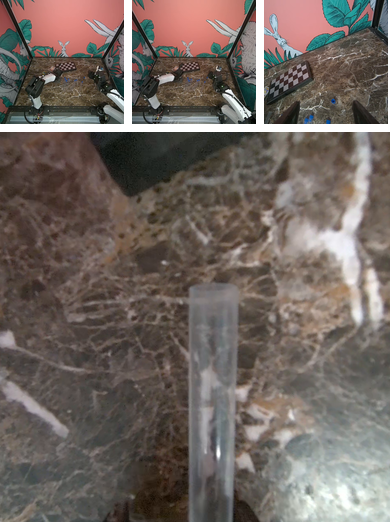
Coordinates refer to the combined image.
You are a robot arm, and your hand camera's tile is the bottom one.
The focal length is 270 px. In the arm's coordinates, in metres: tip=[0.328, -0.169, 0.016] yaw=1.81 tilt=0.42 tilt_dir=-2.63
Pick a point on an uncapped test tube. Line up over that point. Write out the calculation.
Uncapped test tube: at (212, 420)
Spot straight below the gripper: (177, 507)
Offset right in the image ≈ 0.013 m
Offset up in the image ≈ 0.032 m
Image right, in the arm's axes = (cos(yaw), sin(yaw)) = (cos(1.81), sin(1.81)) = (-0.237, 0.972)
Image up, in the arm's axes = (-sin(yaw), cos(yaw)) = (-0.972, -0.237)
Move = offset right × image right + offset up × image up = 0.013 × (-0.237, 0.972) + 0.032 × (-0.972, -0.237) = (-0.034, 0.005) m
Goal = tip + move = (0.328, -0.169) + (-0.034, 0.005) = (0.294, -0.164) m
Length of the move = √((-0.034)² + 0.005²) = 0.034 m
Lined up before the move (within 0.02 m)? 0.034 ≥ 0.02, so no
